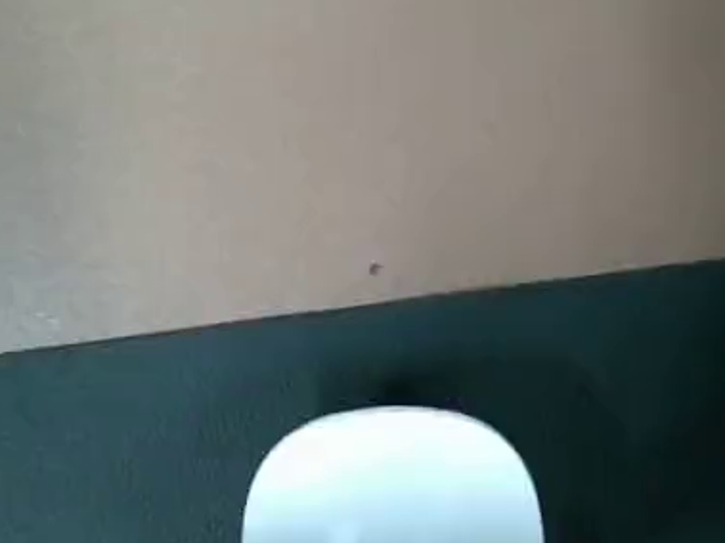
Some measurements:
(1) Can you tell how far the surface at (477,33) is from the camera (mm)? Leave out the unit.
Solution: 162
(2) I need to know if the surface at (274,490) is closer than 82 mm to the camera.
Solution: No.
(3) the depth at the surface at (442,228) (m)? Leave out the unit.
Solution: 0.164
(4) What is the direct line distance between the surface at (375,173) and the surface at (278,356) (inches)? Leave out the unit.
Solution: 1.8
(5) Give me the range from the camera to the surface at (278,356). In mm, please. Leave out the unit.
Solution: 170
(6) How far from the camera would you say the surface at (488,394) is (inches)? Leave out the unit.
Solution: 6.4
